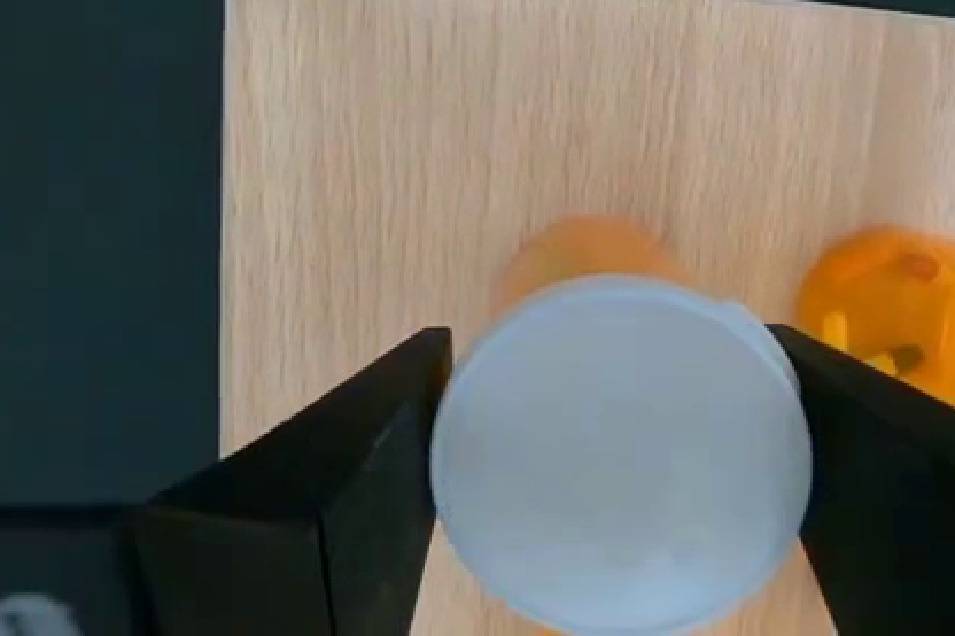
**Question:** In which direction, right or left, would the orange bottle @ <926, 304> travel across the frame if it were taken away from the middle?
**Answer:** right

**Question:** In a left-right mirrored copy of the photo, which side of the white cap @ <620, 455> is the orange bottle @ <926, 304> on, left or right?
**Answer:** left

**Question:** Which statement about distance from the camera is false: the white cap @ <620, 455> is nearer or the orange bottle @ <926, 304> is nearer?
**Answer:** the orange bottle is nearer

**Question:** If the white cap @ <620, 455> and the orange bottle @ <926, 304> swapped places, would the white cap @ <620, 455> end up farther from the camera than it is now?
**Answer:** yes

